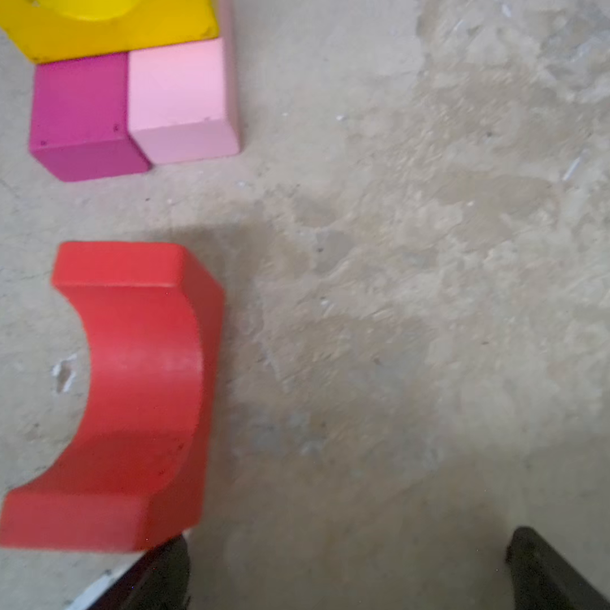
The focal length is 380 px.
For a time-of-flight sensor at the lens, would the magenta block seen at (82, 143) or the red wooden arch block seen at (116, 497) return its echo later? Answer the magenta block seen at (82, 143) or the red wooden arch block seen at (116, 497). the magenta block
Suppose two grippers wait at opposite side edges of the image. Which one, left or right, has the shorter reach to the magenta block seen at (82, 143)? left
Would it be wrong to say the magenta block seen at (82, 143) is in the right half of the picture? yes
